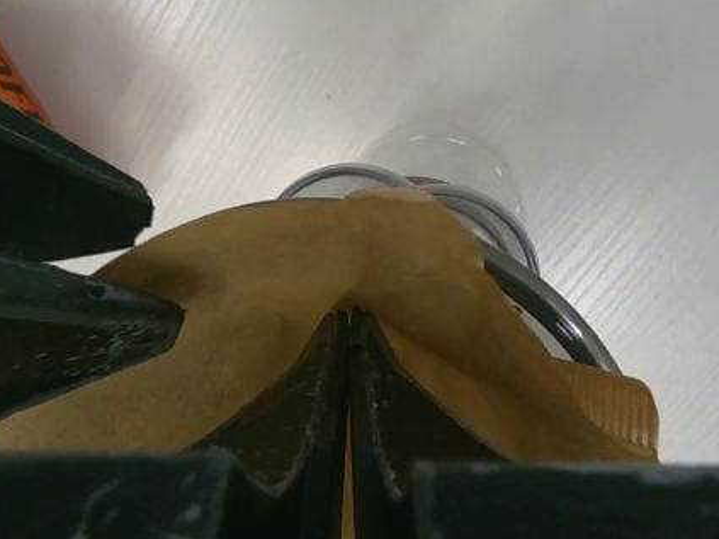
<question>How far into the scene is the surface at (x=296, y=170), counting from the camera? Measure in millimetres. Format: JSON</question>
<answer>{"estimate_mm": 310}</answer>
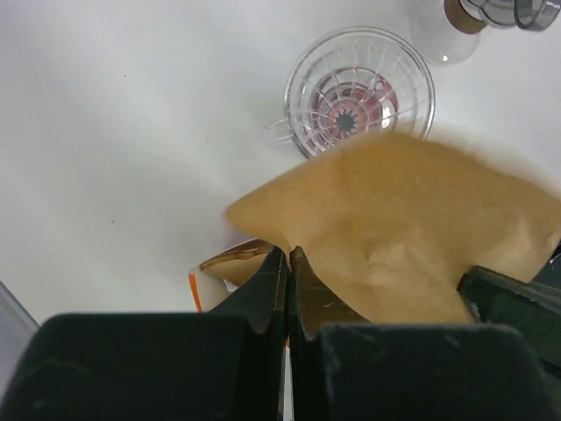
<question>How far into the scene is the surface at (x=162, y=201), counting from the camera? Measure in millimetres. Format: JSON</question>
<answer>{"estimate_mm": 466}</answer>
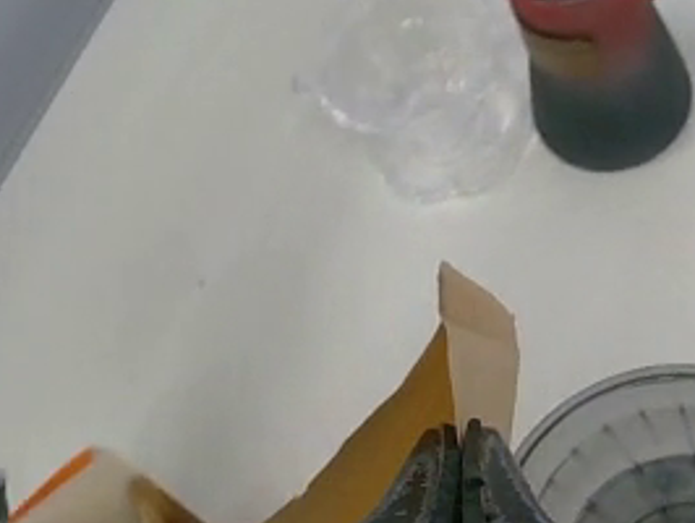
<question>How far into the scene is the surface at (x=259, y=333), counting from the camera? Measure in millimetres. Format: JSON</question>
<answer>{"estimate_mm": 596}</answer>
